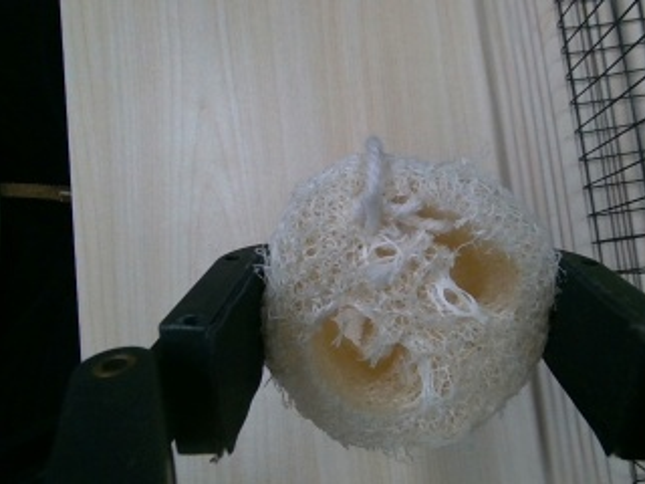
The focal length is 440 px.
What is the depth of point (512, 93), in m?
0.21
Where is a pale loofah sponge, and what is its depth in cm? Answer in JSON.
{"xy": [412, 259], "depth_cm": 7.3}
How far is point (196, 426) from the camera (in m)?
0.07
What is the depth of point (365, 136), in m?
0.21
